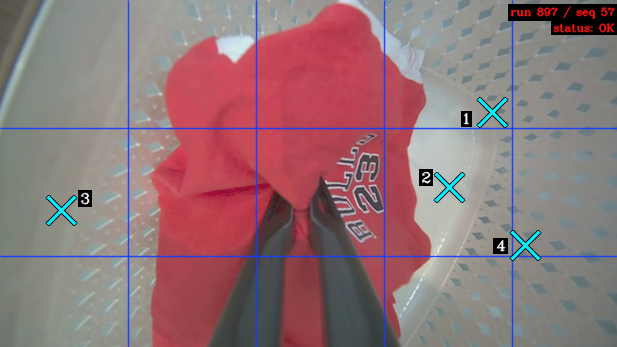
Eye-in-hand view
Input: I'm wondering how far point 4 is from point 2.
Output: about 58 mm
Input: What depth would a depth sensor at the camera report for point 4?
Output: about 125 mm
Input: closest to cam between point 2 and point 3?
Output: point 3
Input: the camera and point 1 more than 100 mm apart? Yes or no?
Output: yes
